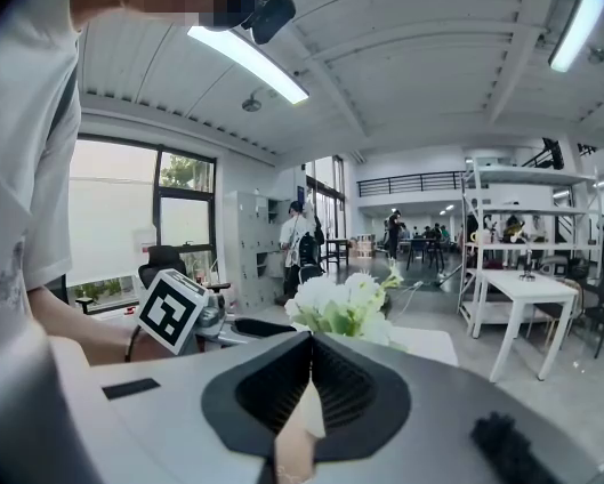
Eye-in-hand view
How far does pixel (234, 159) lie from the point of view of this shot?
2.77 m
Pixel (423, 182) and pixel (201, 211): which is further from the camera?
pixel (423, 182)
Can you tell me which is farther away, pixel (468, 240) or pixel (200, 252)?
pixel (200, 252)
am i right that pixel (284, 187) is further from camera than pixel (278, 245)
yes
